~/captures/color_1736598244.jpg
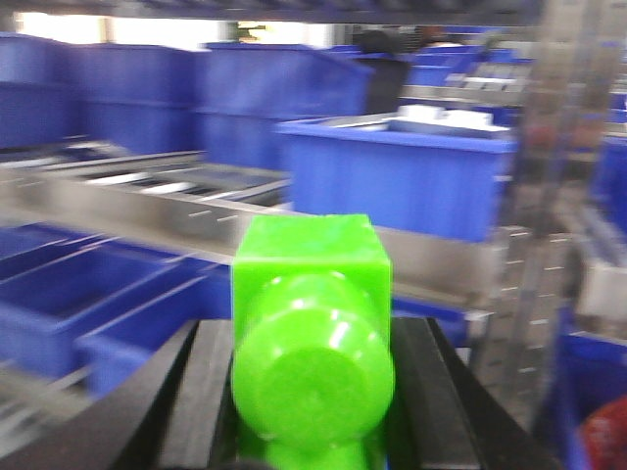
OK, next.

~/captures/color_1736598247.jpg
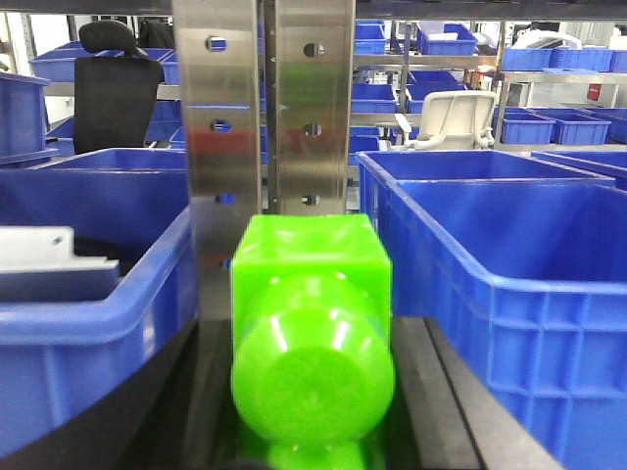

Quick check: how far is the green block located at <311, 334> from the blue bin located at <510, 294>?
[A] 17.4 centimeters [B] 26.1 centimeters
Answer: B
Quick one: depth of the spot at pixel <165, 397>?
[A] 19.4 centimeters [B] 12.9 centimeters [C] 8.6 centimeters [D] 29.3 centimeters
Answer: C
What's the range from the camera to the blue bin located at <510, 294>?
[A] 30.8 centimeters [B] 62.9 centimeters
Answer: A
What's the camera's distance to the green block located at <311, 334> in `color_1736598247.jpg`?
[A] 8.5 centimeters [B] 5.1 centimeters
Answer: A
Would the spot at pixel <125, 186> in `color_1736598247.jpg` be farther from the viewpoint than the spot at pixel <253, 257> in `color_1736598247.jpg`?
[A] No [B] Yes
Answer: B
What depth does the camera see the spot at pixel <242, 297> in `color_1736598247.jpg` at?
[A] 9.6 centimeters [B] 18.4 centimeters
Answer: A
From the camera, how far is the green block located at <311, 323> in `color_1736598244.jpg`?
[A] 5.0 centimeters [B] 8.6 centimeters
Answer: B
